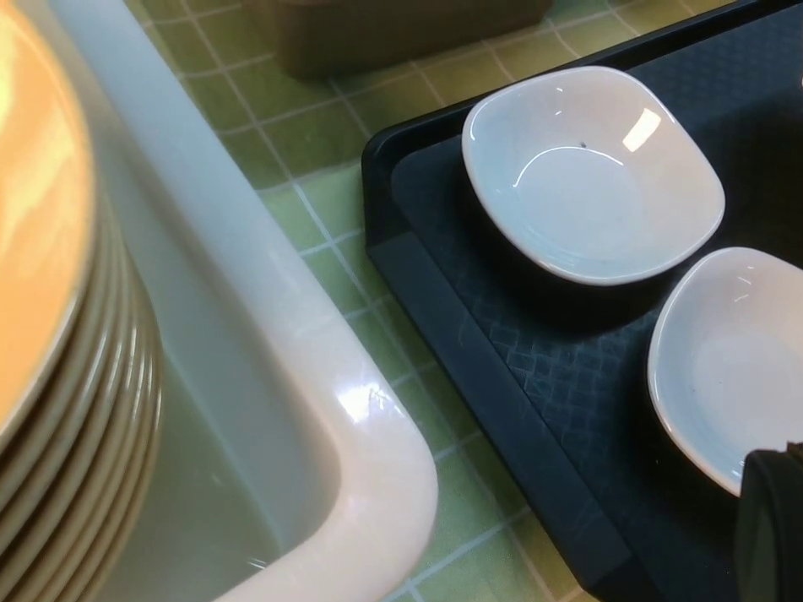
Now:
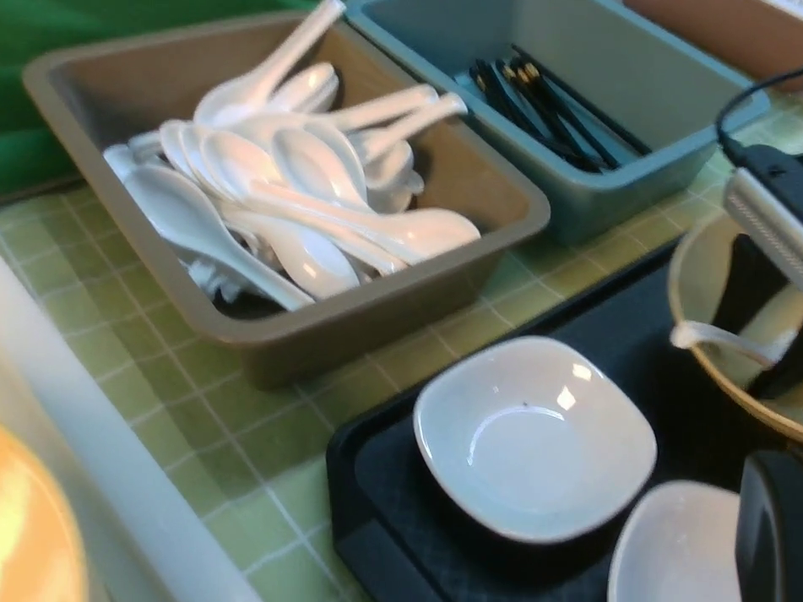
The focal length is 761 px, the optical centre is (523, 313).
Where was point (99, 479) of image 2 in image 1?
[112, 98]
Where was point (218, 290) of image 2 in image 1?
out of view
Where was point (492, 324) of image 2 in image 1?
[556, 52]
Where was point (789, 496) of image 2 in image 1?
on the gripper
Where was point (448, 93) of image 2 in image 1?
out of view
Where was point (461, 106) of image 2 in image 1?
out of view
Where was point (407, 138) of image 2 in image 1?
out of view
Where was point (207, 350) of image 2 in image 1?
[233, 25]
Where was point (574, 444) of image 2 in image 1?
[631, 194]
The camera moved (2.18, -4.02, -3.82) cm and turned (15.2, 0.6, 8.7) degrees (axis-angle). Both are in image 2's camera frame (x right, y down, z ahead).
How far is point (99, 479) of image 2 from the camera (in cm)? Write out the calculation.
Match in image 1: (112, 98)
Lens distortion: small
Corrected for the turn = (112, 98) rotated by (-15.2, -0.6, -8.7) degrees = (101, 367)
Parallax in y = 367 − 479 = -112 px
Pixels from centre = 367 − 313 = 54 px
Depth = (focal length × move down − pixels from centre × move ahead) ÷ parallax = (761 × (-4.02) − 54 × (-3.82)) ÷ (-112) = (-3059.22 − (-206.28)) ÷ (-112) = -2852.94 ÷ (-112) = 25.5 cm
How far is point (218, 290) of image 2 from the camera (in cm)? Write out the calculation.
Match in image 1: out of view, so can't triangulate
Depth ≈ 49.3 cm
